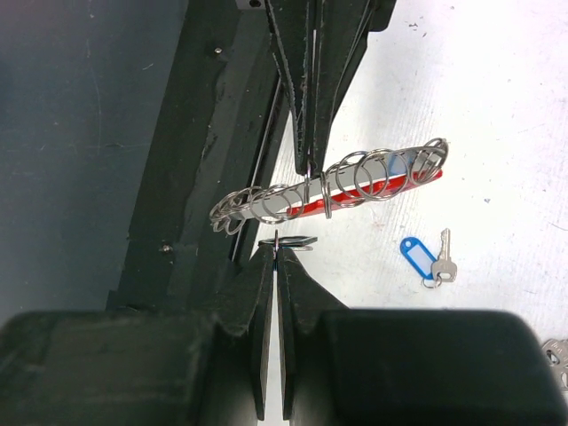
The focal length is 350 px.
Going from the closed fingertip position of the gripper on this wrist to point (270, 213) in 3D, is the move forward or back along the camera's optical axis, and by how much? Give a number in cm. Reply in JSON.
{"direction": "forward", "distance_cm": 3.3}

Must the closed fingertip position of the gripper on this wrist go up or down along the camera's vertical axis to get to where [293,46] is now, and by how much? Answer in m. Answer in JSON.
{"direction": "up", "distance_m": 0.082}

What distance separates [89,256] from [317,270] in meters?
0.286

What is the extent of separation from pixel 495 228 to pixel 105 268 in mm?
441

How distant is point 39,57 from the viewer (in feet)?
1.533

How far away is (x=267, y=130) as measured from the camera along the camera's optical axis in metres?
0.400

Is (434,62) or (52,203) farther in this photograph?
(52,203)

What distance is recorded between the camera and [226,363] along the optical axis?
4.8 cm

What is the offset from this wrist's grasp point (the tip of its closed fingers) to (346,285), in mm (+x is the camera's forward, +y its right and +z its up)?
(219, 71, -59)

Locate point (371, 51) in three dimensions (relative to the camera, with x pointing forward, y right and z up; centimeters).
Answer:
(37.8, 9.7, 17.4)

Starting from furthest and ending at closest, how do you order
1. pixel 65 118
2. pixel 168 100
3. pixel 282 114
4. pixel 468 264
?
pixel 65 118 > pixel 168 100 > pixel 282 114 > pixel 468 264

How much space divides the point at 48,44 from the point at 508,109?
0.569 metres

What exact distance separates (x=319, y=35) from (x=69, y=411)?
135 mm

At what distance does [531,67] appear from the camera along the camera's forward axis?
344 millimetres

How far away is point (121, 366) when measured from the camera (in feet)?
0.099

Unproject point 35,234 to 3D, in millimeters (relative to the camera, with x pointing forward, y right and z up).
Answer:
(453, -323, -30)

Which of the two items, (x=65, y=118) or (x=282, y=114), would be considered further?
(x=65, y=118)

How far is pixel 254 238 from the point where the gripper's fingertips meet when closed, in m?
0.247

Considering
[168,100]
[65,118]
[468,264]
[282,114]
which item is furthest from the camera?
[65,118]

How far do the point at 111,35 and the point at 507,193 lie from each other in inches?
19.75

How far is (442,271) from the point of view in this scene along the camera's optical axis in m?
0.347

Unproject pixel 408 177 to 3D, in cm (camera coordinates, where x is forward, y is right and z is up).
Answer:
(15.4, 5.6, 1.5)

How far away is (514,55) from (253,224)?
1.051ft

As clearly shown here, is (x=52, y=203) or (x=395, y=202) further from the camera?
(x=52, y=203)

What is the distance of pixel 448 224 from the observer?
35.1cm

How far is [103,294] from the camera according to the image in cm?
42.7

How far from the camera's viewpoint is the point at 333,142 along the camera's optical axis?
380 millimetres
